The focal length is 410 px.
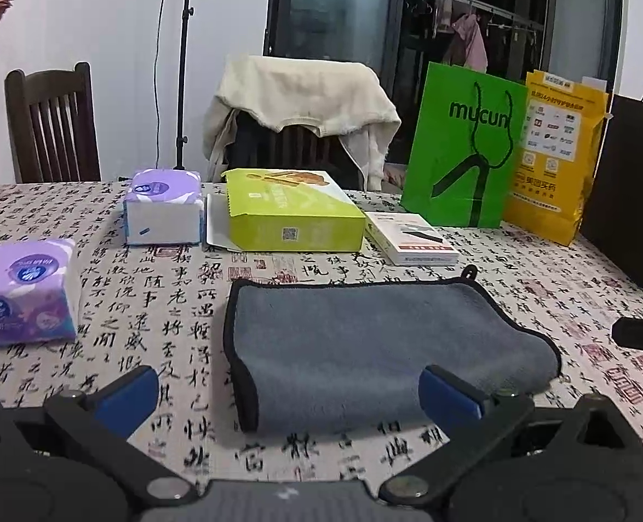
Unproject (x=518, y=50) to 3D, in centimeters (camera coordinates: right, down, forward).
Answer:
(166.9, -173.7, 279.0)

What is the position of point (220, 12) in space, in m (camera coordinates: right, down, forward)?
(-0.423, -1.108, 1.534)

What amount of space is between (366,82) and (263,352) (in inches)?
50.10

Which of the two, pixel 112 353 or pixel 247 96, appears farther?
pixel 247 96

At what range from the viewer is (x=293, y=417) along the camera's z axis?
25.1cm

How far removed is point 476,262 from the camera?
560 millimetres

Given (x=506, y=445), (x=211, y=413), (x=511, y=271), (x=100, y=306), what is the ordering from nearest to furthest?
(x=506, y=445) → (x=211, y=413) → (x=100, y=306) → (x=511, y=271)

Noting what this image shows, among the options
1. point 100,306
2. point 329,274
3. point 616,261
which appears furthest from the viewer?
point 616,261

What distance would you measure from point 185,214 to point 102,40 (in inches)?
42.62

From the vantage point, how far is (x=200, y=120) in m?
1.68

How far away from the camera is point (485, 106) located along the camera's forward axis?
0.59 metres

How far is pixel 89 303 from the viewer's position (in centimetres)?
35.7

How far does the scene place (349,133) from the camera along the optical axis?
1.42 metres

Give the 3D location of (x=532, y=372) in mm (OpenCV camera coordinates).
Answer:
(186, 95, 315)

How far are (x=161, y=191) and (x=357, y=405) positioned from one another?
347 mm

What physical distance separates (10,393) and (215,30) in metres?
1.75

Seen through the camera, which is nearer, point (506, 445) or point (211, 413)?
point (506, 445)

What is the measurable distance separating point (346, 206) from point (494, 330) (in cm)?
25.3

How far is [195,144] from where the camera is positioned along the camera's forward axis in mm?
1708

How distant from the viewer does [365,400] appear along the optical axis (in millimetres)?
270

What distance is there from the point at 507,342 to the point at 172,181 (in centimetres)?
43.3

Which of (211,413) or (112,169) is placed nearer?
(211,413)

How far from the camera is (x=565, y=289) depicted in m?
0.52
